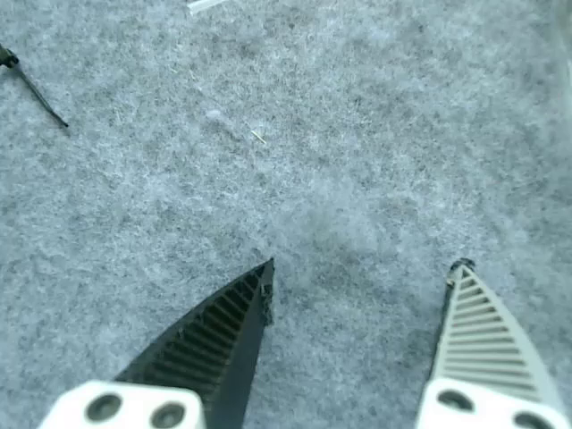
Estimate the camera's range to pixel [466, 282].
Approximately 0.118 m.

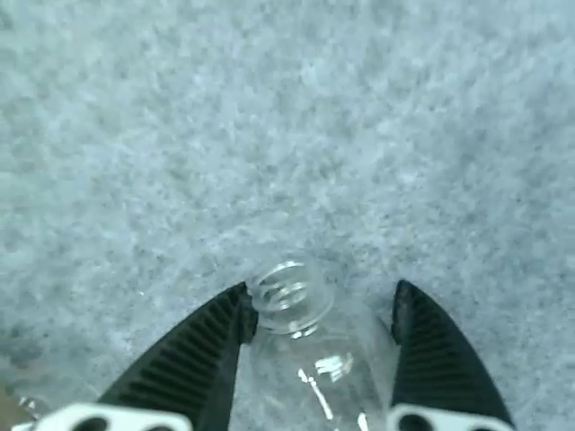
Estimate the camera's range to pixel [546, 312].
Approximately 0.124 m.

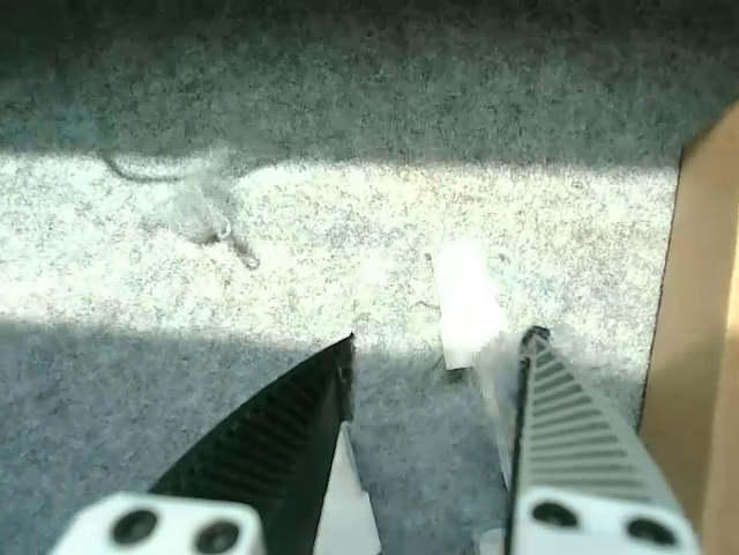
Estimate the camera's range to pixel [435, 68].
Approximately 0.194 m.

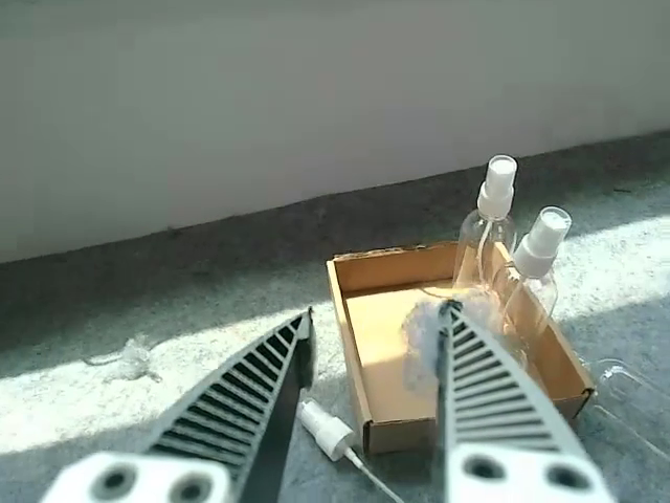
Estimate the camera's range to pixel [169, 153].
Approximately 0.457 m.

